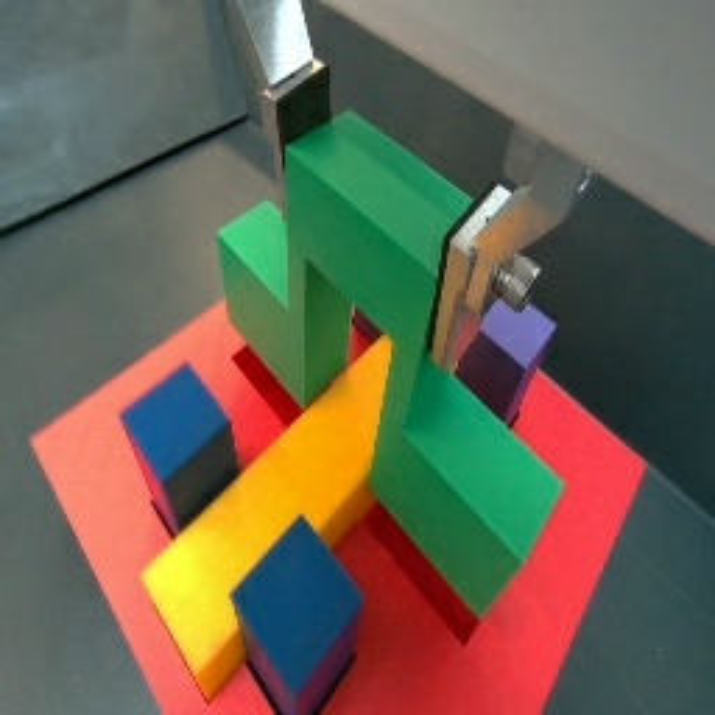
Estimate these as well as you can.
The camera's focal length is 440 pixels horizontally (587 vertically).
**The surface at (370, 54) and the surface at (132, 481): which of them is farther from the lens? Answer in JSON.**
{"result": "surface at (370, 54)"}

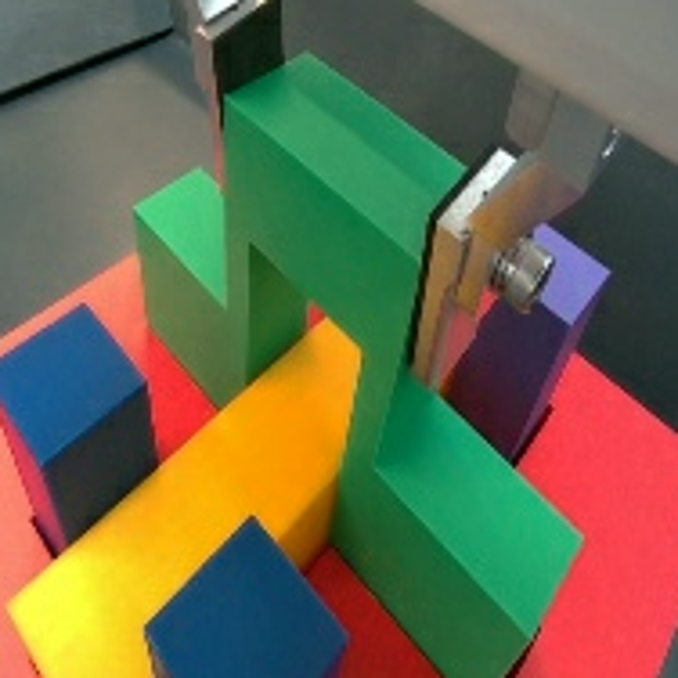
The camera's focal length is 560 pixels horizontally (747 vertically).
**The surface at (369, 203) and the surface at (207, 117): which of them is farther from the lens? Answer in JSON.**
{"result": "surface at (207, 117)"}

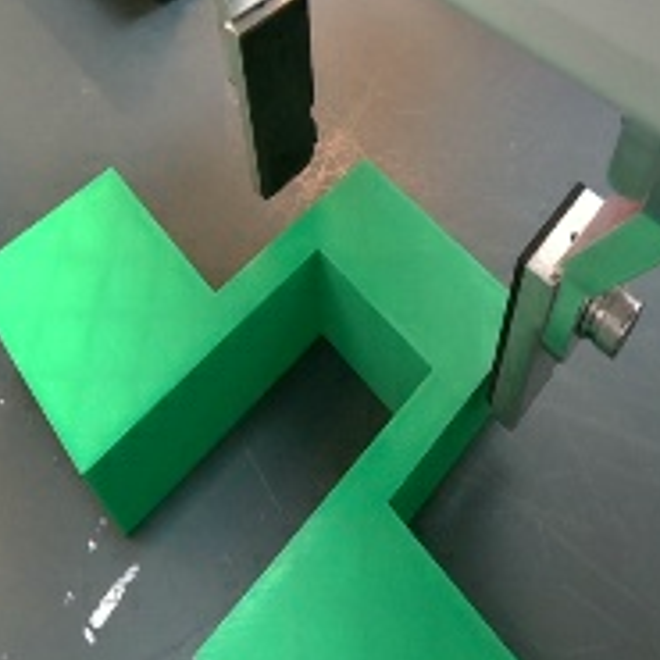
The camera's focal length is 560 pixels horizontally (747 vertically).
**The surface at (547, 251) and the surface at (390, 454): which of them is farther from the lens? Answer in JSON.**
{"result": "surface at (390, 454)"}

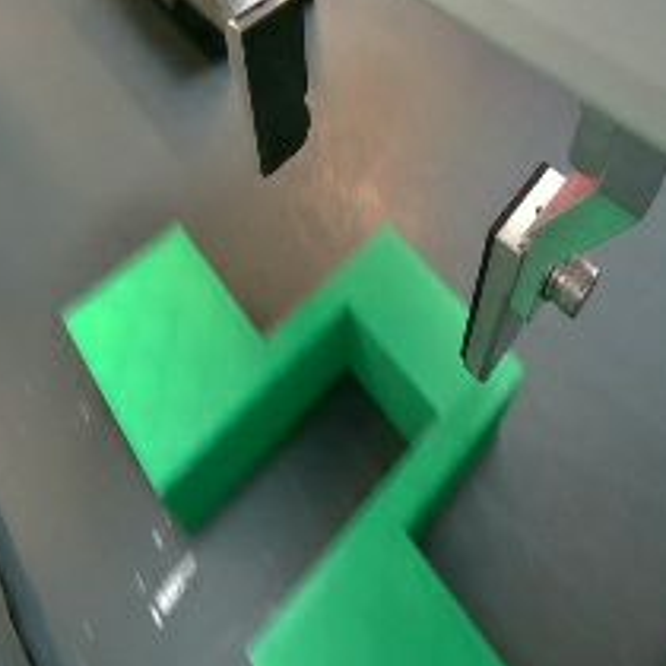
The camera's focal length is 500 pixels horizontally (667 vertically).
**The surface at (404, 562) and the surface at (261, 616): which of them is farther from the lens? Answer in JSON.**
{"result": "surface at (261, 616)"}

